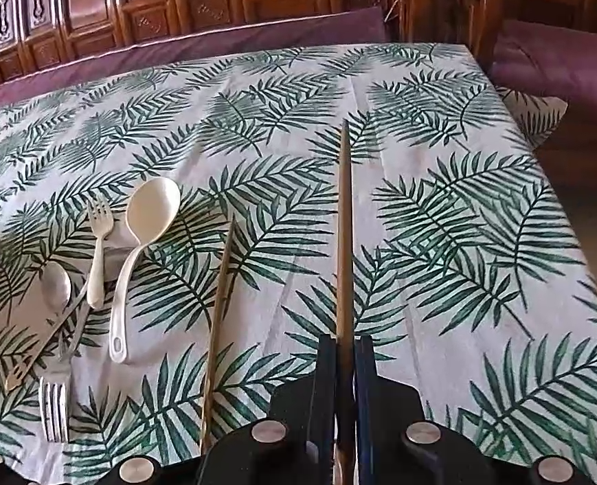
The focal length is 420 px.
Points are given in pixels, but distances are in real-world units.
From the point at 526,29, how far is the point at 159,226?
1069mm

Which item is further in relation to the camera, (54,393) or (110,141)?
(110,141)

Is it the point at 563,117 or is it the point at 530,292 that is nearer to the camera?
the point at 530,292

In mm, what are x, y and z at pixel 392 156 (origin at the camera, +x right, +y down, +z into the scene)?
(87, -80, 384)

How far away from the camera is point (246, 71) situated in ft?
1.909

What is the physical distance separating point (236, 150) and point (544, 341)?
1.092ft

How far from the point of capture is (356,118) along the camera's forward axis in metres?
0.442

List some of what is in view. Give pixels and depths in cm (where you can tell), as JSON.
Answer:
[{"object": "table", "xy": [484, 222], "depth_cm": 31.1}, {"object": "dark chopstick", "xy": [343, 229]}, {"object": "small white fork", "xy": [98, 249], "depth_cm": 32.6}, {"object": "shiny metal spoon", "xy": [57, 287], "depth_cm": 32.2}]

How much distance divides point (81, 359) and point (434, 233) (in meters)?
0.279

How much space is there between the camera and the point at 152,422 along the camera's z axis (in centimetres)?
23.2

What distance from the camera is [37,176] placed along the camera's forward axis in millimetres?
470

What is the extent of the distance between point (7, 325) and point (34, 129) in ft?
1.412

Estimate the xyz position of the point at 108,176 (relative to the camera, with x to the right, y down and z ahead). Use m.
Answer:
(-0.212, -0.072, 0.433)

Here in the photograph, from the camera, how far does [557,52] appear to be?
77.0cm

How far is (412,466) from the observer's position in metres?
0.071

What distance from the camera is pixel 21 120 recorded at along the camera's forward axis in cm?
63.8

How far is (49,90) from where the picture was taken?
1061 mm

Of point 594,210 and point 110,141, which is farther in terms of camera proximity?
point 594,210
